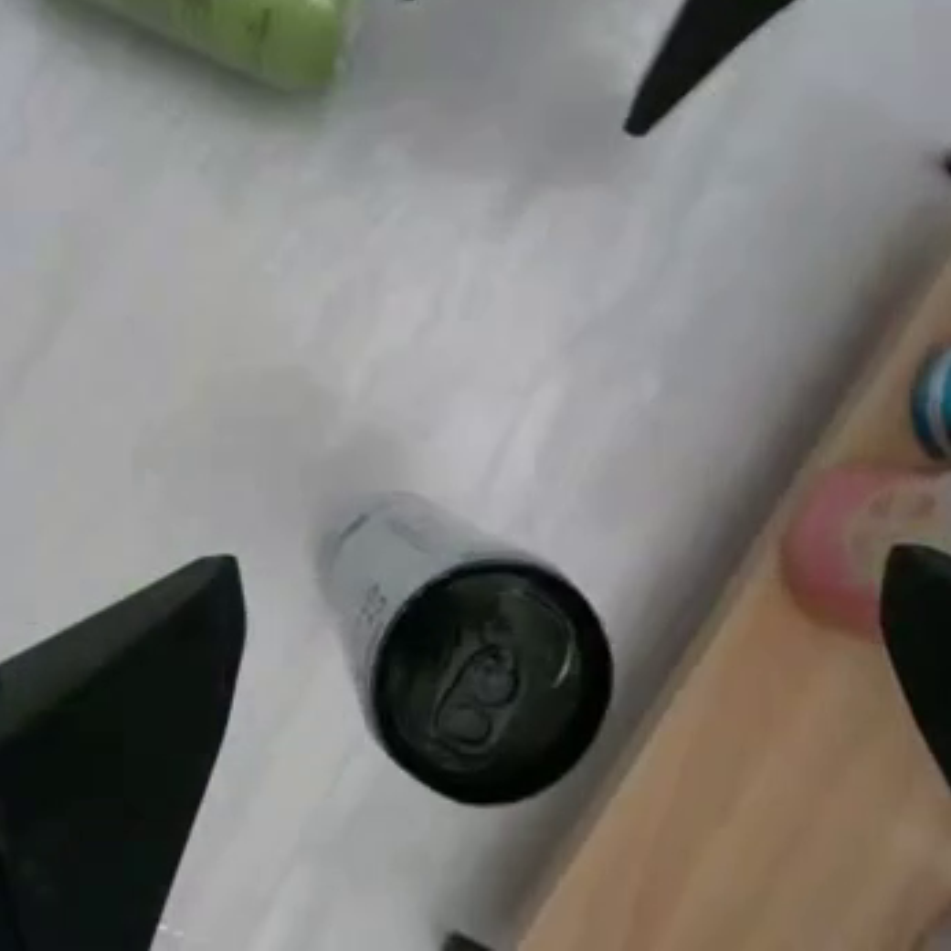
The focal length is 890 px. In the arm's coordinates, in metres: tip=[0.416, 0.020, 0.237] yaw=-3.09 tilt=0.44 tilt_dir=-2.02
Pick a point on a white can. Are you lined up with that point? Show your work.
White can: pixel (478, 645)
Where the gripper would land: (356, 521)
Gap right in the picture ≈ 0.011 m
Gap up in the picture ≈ -0.020 m
Picture right, in the arm's axes = (cos(yaw), sin(yaw)) = (cos(-3.09), sin(-3.09)) = (-0.999, -0.052)
Picture up, in the arm's axes = (-sin(yaw), cos(yaw)) = (0.052, -0.999)
Move = gap right × picture right + gap up × picture up = 0.011 × (-0.999, -0.052) + (-0.020) × (0.052, -0.999) = (-0.012, 0.019) m
Target = tip + move = (0.416, 0.020) + (-0.012, 0.019) = (0.404, 0.039) m
Distance to move = √((-0.012)² + 0.019²) = 0.022 m
Lined up (within 0.02 m)? 0.022 ≥ 0.02, so no
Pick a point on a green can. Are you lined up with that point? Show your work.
Green can: pixel (264, 17)
Where the gripper would land: (356, 521)
Gap right in the picture ≈ -0.036 m
Gap up in the picture ≈ 0.159 m
Picture right, in the arm's axes = (cos(yaw), sin(yaw)) = (cos(-3.09), sin(-3.09)) = (-0.999, -0.052)
Picture up, in the arm's axes = (-sin(yaw), cos(yaw)) = (0.052, -0.999)
Move = gap right × picture right + gap up × picture up = -0.036 × (-0.999, -0.052) + 0.159 × (0.052, -0.999) = (0.044, -0.157) m
Target = tip + move = (0.416, 0.020) + (0.044, -0.157) = (0.460, -0.137) m
Distance to move = √(0.044² + (-0.157)²) = 0.163 m
Lined up (within 0.02 m)? 0.163 ≥ 0.02, so no
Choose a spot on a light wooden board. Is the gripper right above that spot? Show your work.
Light wooden board: pixel (776, 837)
Where the gripper would land: (356, 521)
Gap right in the picture ≈ 0.160 m
Gap up in the picture ≈ -0.123 m
Picture right, in the arm's axes = (cos(yaw), sin(yaw)) = (cos(-3.09), sin(-3.09)) = (-0.999, -0.052)
Picture up, in the arm's axes = (-sin(yaw), cos(yaw)) = (0.052, -0.999)
Move = gap right × picture right + gap up × picture up = 0.160 × (-0.999, -0.052) + (-0.123) × (0.052, -0.999) = (-0.166, 0.115) m
Target = tip + move = (0.416, 0.020) + (-0.166, 0.115) = (0.250, 0.135) m
Distance to move = √((-0.166)² + 0.115²) = 0.202 m
Lined up (within 0.02 m)? 0.202 ≥ 0.02, so no
